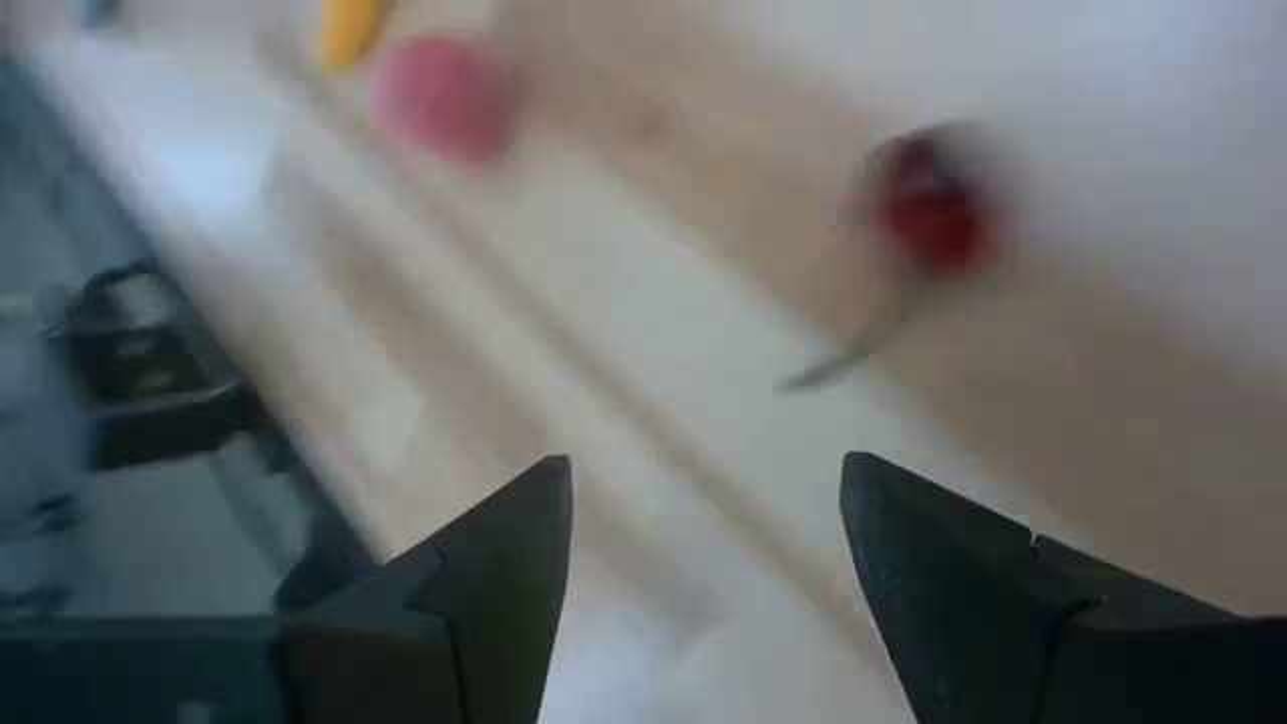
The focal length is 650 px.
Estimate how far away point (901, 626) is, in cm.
8.5
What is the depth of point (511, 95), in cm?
16.0
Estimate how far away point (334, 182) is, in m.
0.208
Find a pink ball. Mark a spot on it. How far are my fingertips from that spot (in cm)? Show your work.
Where the fingertips would meet: pixel (709, 476), depth ≈ 10.9 cm
Pink ball: pixel (439, 101), depth ≈ 14.6 cm
Ahead = object depth − fingertip depth = 14.6 − 10.9 = 3.7 cm
Right of the fingertips ≈ -5.7 cm
Down from the fingertips ≈ -7.8 cm
Total distance = √(ahead² + right² + down²) = √(3.7² + (-5.7)² + (-7.8)²) = 10.3 cm
